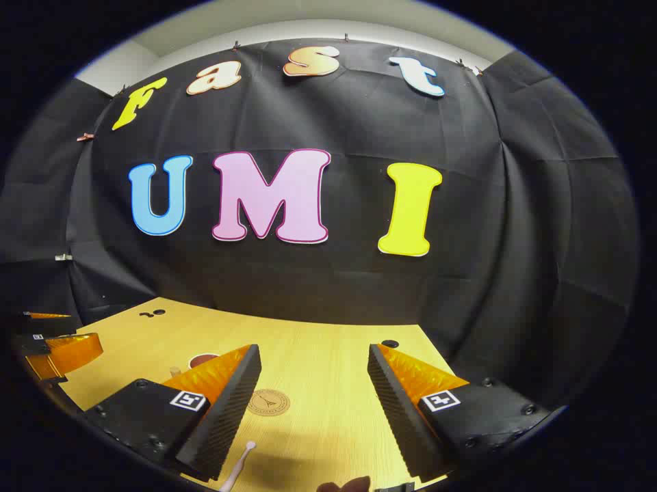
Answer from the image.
Behind the coaster at (269,402), at a greater camera distance, sits pixel (265,352), by 18.6 centimetres.
Pixel (140,234) is at a depth of 62.3 centimetres.
The straight-line distance between the coaster at (269,402) and pixel (140,234) is 80.2 centimetres.
Along the camera's viewing axis, pixel (342,263) is 66.3 centimetres out.
Pixel (336,276) is at a depth of 67.3 centimetres.
Relative to the camera, pixel (407,301) sits at a depth of 68.6 centimetres.
